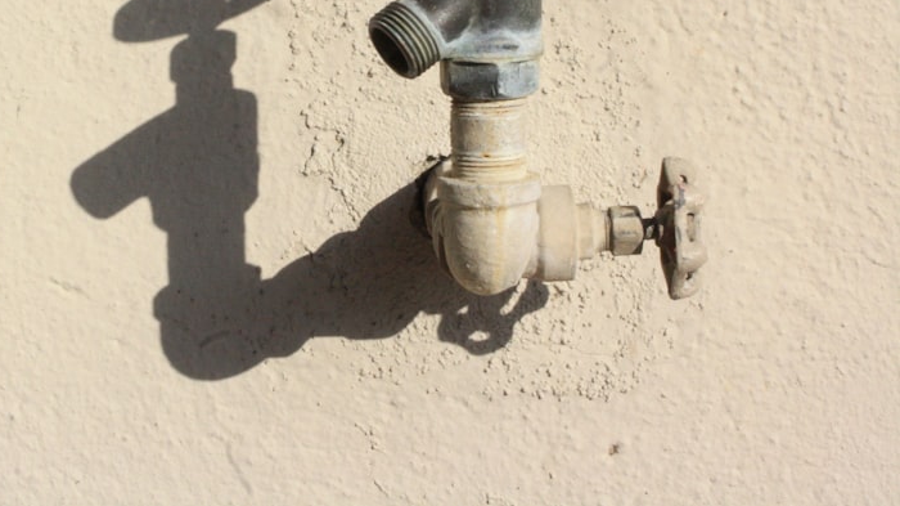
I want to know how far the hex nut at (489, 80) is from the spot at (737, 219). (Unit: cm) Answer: About 15.6 cm
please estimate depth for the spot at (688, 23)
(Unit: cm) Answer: About 84.6 cm
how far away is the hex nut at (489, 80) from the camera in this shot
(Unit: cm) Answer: About 77.5 cm
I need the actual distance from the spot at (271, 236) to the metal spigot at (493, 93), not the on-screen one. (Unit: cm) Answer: About 14.4 cm
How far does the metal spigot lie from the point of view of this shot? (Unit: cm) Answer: About 77.7 cm
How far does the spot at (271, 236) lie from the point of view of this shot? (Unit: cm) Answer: About 87.3 cm
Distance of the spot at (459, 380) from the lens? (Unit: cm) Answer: About 87.5 cm
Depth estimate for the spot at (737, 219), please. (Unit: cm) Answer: About 85.7 cm
